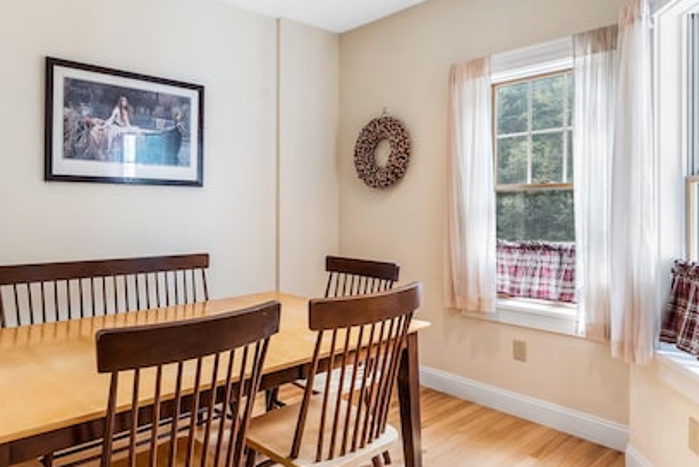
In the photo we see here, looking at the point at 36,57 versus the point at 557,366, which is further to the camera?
the point at 557,366

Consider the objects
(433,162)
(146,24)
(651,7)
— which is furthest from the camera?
(433,162)

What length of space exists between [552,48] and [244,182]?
82.4 inches

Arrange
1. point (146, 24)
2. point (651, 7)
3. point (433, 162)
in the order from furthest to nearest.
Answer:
point (433, 162), point (146, 24), point (651, 7)

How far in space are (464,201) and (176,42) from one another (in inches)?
83.6

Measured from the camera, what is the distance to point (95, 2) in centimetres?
270

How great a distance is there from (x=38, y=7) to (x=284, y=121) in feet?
5.83

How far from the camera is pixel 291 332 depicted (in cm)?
197

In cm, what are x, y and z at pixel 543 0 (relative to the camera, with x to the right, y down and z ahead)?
(109, -134, 299)

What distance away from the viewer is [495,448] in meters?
2.77

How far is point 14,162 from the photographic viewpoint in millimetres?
2427

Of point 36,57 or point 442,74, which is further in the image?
point 442,74

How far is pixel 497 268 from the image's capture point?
10.9ft

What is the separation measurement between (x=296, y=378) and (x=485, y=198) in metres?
1.96

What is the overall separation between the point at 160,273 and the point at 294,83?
5.92 feet

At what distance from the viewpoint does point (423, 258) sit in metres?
3.61

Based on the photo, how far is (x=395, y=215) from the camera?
3.76 meters

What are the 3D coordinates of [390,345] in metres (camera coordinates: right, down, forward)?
(0.13, 0.38, 1.74)

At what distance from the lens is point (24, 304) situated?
2.41m

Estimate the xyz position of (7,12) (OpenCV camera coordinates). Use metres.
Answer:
(-1.80, -1.16, 2.37)

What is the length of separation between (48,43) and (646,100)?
117 inches

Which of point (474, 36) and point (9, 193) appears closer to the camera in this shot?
point (9, 193)

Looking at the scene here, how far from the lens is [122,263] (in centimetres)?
247
